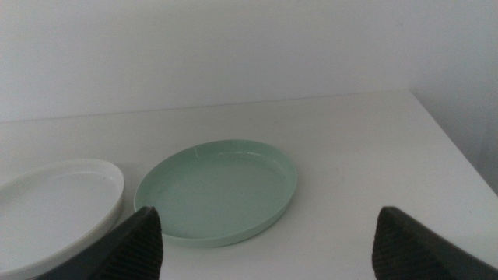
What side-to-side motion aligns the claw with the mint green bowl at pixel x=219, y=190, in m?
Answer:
About 0.041 m to the left.
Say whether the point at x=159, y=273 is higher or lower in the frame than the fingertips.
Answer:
The point at x=159, y=273 is lower in the frame.
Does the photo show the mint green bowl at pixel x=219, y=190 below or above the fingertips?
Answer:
In the photo, the mint green bowl at pixel x=219, y=190 is above the fingertips.
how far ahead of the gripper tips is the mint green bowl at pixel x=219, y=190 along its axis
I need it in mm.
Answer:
Close to 264 mm.
